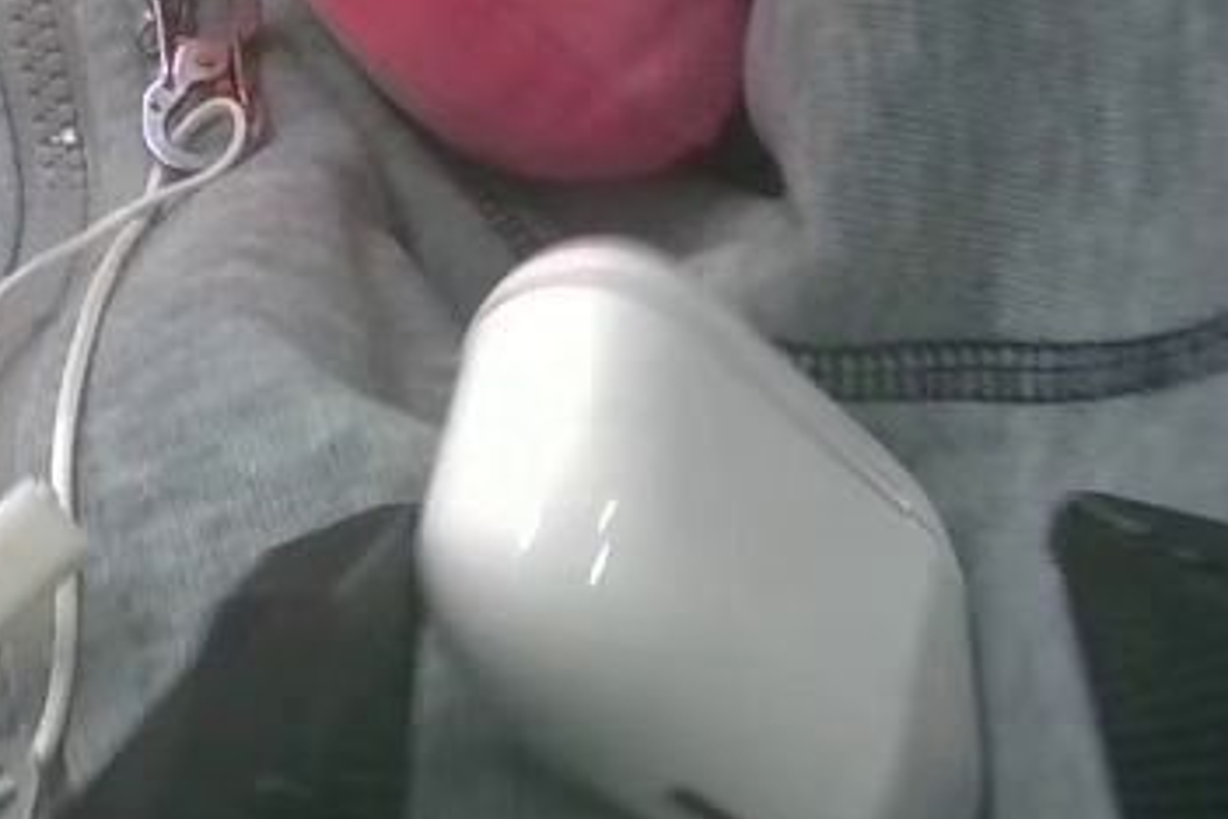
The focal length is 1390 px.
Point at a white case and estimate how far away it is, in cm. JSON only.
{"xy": [701, 572], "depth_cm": 9.4}
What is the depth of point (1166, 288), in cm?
11.1
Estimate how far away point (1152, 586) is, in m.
0.085
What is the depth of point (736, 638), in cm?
9.4
